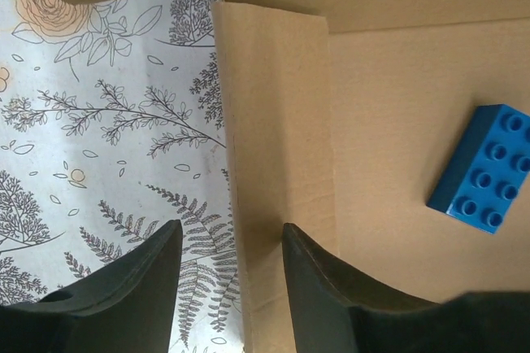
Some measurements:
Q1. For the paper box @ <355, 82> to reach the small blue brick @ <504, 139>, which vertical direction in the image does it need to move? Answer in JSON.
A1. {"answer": "down"}

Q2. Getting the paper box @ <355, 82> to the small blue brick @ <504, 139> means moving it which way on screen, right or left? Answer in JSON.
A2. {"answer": "right"}

